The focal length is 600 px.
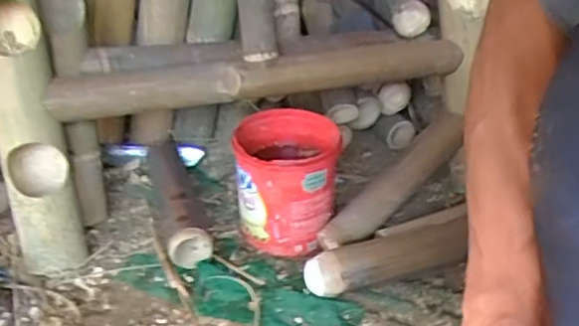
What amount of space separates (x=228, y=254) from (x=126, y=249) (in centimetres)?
13.4

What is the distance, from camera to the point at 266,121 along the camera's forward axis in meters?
0.819

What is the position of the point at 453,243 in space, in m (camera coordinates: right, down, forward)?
(0.209, 0.102, 0.759)

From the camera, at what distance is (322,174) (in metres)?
0.747

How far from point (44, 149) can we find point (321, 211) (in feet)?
1.158

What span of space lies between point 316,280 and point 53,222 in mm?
321

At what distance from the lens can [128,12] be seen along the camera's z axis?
34.97 inches

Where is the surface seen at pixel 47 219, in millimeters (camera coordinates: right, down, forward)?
(-287, 67, 707)

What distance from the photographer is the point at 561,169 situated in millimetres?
213

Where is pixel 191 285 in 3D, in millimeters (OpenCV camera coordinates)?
(-120, 151, 732)

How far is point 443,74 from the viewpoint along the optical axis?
2.943 ft

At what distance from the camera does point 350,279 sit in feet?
2.299

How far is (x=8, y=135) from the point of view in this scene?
0.692 metres

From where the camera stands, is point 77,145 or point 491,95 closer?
point 491,95

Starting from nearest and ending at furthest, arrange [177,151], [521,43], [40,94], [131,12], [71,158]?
[521,43] → [40,94] → [71,158] → [131,12] → [177,151]

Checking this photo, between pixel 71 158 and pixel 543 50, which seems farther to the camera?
pixel 71 158

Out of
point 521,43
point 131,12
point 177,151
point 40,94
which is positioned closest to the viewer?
point 521,43

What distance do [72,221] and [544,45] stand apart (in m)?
0.572

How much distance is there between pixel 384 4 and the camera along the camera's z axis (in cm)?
91.6

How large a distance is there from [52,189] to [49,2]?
0.239 m

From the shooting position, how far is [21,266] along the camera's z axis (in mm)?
768

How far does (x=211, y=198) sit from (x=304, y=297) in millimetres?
274

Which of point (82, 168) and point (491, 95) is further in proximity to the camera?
point (82, 168)
